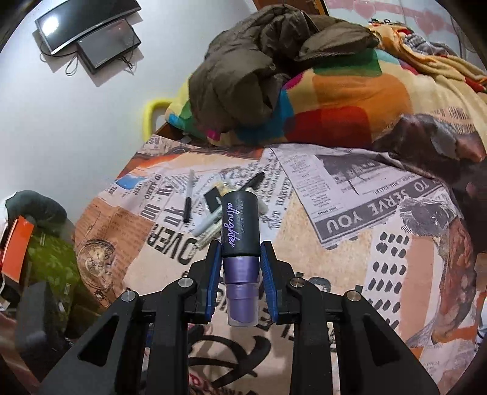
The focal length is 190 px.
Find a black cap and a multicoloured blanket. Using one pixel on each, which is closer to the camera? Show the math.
Black cap: pixel (240, 252), depth ≈ 10.6 cm
Multicoloured blanket: pixel (335, 100), depth ≈ 26.7 cm
Compare the depths: 10.6 < 26.7
Closer to the camera: black cap
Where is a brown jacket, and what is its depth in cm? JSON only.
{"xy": [259, 67], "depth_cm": 23.5}
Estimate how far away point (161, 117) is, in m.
1.196
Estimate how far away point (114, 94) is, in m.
0.865
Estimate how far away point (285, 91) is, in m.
0.308
